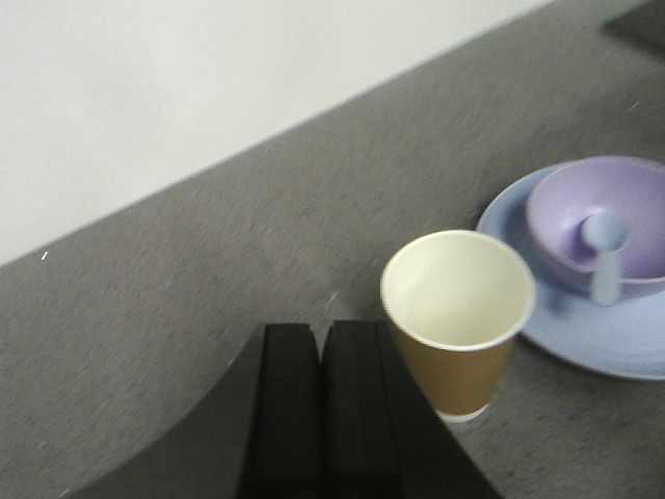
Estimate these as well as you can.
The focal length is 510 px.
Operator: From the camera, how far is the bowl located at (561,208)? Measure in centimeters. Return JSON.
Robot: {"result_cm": 47.5}
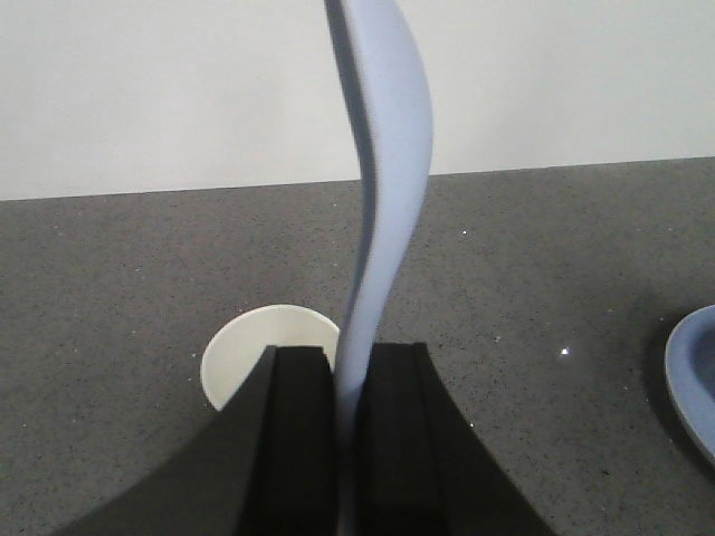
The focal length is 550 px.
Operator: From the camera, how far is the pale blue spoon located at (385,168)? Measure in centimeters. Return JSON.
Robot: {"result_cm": 8.9}
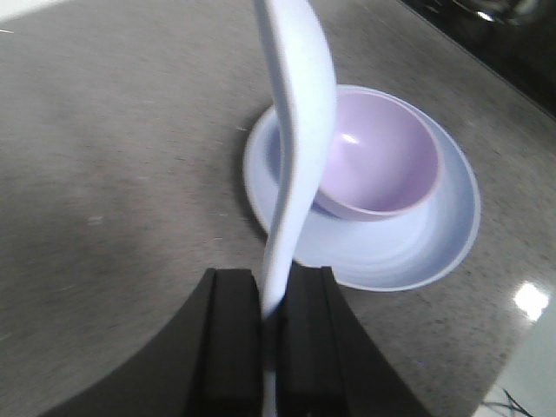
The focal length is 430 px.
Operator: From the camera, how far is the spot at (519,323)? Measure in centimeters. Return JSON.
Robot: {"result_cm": 38.4}
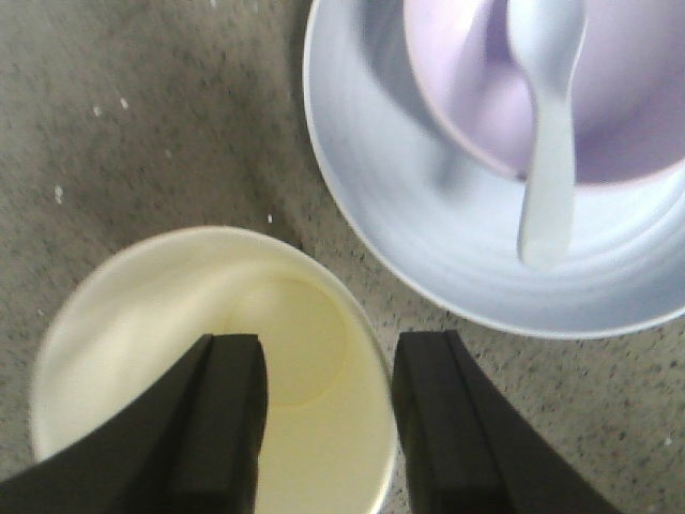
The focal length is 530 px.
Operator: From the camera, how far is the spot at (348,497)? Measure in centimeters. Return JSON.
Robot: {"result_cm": 13.7}
